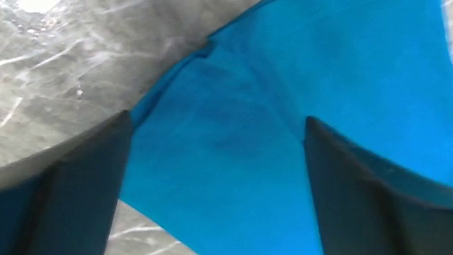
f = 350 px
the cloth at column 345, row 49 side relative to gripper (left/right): Right
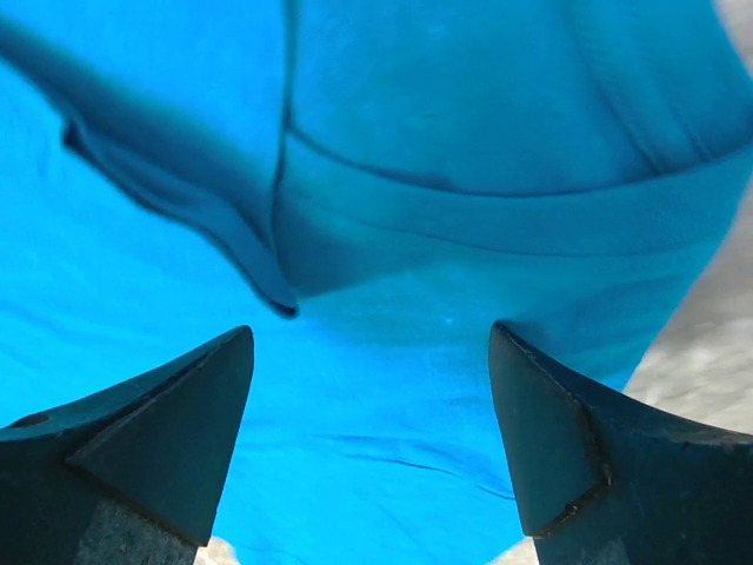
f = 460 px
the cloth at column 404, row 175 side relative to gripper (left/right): Right
